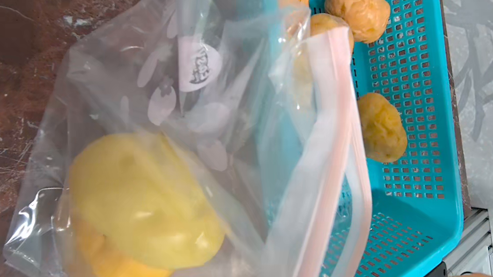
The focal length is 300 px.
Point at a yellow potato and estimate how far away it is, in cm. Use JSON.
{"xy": [385, 136], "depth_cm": 36.6}
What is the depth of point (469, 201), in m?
0.663
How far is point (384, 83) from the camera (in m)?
0.420
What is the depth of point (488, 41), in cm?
61.3
